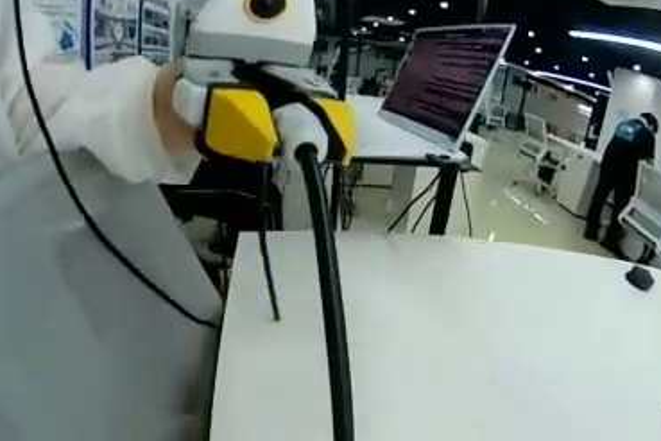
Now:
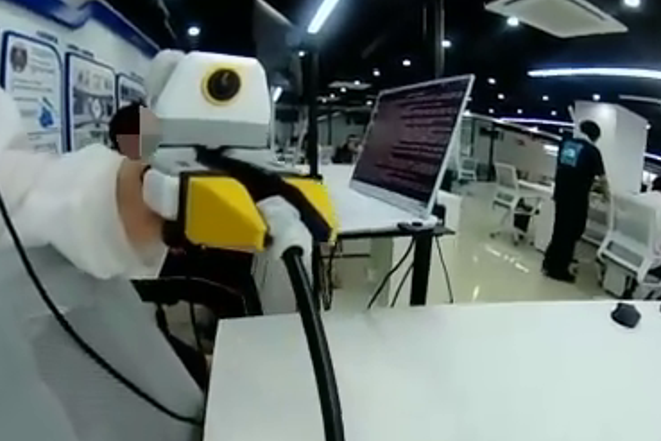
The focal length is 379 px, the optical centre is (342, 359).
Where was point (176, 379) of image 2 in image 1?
[196, 282]
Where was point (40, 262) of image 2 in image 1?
[72, 165]
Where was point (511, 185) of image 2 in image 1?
[539, 137]
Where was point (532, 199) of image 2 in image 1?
[560, 154]
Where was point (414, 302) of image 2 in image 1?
[434, 231]
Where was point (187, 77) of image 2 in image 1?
out of view
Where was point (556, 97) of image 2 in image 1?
[595, 60]
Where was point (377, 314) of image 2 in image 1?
[395, 237]
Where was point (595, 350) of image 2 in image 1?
[606, 306]
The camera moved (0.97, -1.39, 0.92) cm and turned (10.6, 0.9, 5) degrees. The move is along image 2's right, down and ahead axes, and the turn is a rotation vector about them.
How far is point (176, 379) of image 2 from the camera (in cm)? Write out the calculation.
Same point in image 1: (196, 282)
Lens distortion: too large to triangulate
Estimated depth ≈ 37.1 cm
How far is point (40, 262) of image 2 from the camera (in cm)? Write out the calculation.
Same point in image 1: (72, 165)
Lens distortion: too large to triangulate
Estimated depth ≈ 21.2 cm
